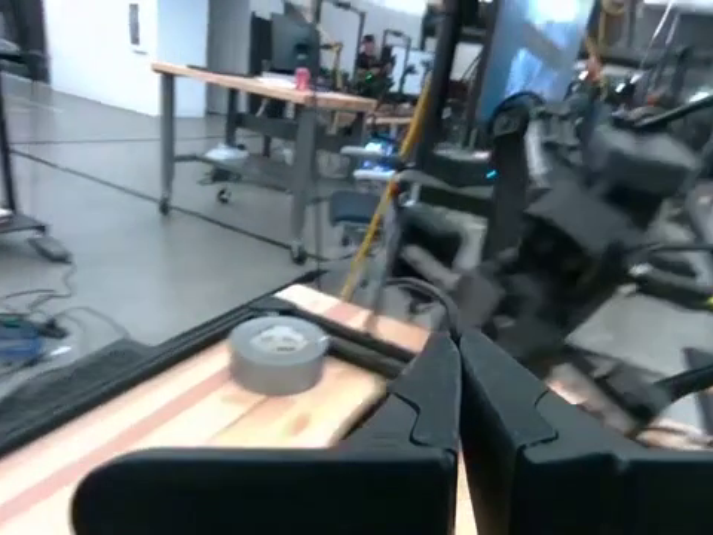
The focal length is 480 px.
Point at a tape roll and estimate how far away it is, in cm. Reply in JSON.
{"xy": [277, 342], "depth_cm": 72.0}
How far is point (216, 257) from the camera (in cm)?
286.3
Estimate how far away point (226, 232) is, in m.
3.239
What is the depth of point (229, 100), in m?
3.589
